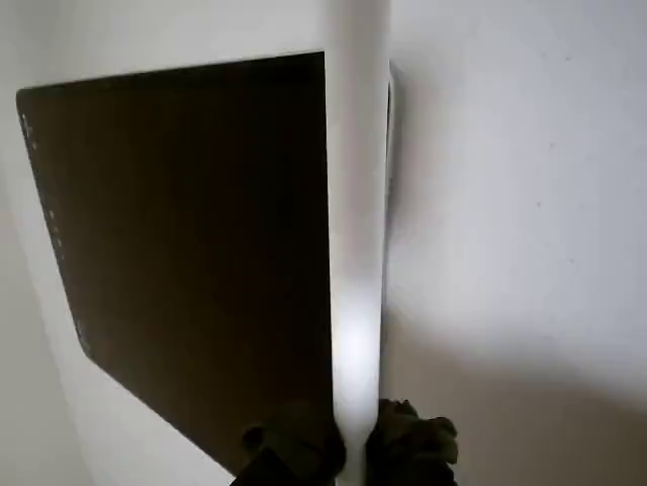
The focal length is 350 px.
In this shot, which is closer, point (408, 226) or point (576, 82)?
point (576, 82)

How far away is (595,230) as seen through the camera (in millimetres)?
103

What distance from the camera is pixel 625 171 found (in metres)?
0.096

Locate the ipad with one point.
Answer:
(192, 254)

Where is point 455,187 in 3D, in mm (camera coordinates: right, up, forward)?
(55, 27, 120)

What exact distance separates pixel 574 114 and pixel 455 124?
0.103ft

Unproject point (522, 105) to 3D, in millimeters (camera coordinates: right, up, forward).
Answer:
(66, 47, 103)

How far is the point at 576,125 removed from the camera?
0.322 ft

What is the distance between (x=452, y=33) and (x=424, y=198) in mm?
51

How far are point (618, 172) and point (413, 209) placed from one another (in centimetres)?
5.8

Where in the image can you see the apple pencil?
[356,233]

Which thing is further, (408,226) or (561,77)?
(408,226)

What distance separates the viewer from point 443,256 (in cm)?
13.2

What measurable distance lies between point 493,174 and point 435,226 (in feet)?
0.082

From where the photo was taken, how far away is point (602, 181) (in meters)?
0.099

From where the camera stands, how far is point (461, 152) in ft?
0.379

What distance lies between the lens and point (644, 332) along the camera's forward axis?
0.105 m

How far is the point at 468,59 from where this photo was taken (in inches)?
4.18
